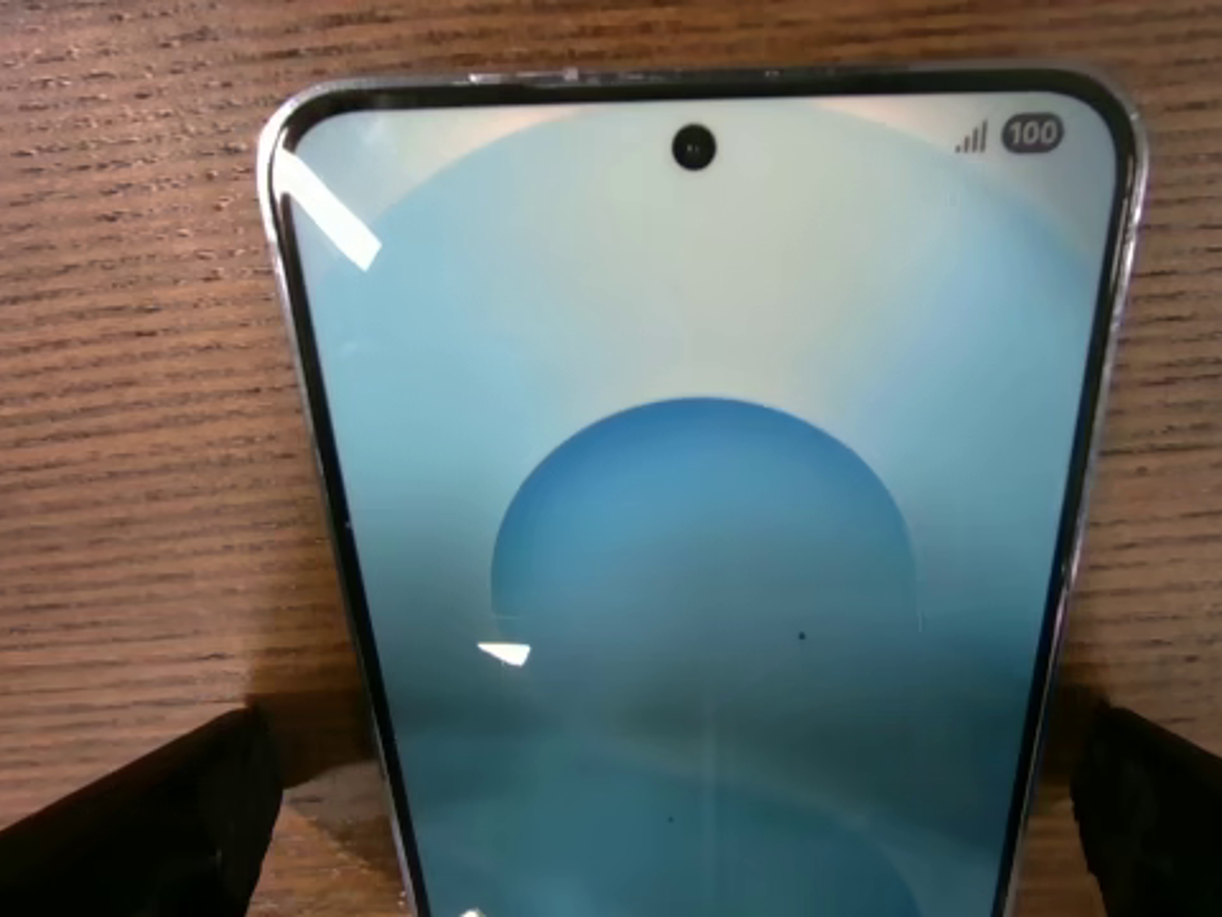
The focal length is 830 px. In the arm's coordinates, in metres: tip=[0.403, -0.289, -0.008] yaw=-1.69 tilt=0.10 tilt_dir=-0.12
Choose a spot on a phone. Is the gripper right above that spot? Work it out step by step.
Phone: pixel (701, 306)
Spot straight below the gripper: (675, 753)
Offset right in the picture ≈ 0.002 m
Offset up in the picture ≈ 0.052 m
Picture right, in the arm's axes = (cos(yaw), sin(yaw)) = (cos(-1.69), sin(-1.69)) = (-0.119, -0.993)
Picture up, in the arm's axes = (-sin(yaw), cos(yaw)) = (0.993, -0.119)
Move = offset right × picture right + offset up × picture up = 0.002 × (-0.119, -0.993) + 0.052 × (0.993, -0.119) = (0.051, -0.008) m
Goal = tip + move = (0.403, -0.289) + (0.051, -0.008) = (0.454, -0.297) m
Length of the move = √(0.051² + (-0.008)²) = 0.052 m
Lined up (within 0.02 m)? 0.052 ≥ 0.02, so no
